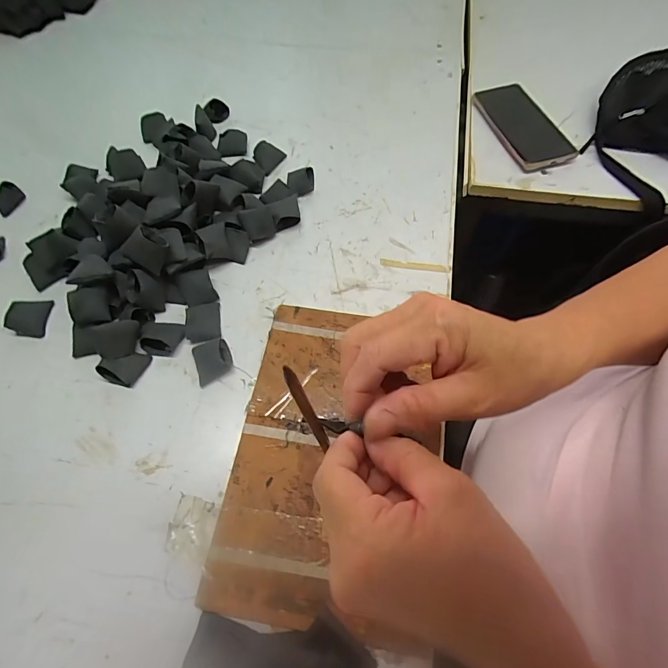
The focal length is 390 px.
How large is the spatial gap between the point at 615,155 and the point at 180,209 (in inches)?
21.79

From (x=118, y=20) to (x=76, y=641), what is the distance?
940 millimetres

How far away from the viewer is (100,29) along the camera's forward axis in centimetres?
71.6

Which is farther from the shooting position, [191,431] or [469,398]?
[191,431]

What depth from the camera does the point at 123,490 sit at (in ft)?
1.139

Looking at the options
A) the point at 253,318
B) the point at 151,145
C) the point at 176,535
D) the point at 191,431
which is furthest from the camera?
the point at 151,145

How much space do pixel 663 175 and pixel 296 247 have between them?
1.576 feet

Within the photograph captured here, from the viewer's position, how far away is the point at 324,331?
0.401 meters

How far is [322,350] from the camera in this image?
0.392 meters

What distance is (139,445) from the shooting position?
14.43 inches

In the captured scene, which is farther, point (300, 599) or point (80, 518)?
point (80, 518)

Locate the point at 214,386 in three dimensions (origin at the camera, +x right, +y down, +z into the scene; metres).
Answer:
(-0.119, 0.053, 0.390)

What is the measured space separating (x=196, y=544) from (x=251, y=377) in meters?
0.151

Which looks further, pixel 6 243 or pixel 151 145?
pixel 151 145

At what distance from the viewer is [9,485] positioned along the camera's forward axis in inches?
13.96

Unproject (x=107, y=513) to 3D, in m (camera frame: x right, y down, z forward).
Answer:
(-0.197, 0.156, 0.340)

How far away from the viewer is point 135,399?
1.272ft

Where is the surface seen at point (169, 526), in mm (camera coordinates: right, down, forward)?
(-141, 165, 334)

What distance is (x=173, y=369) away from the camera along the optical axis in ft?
1.316

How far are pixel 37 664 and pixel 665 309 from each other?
50.5 centimetres

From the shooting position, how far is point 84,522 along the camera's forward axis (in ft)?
1.105

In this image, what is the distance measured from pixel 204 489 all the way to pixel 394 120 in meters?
0.538

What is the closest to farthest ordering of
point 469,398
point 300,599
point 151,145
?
1. point 469,398
2. point 300,599
3. point 151,145
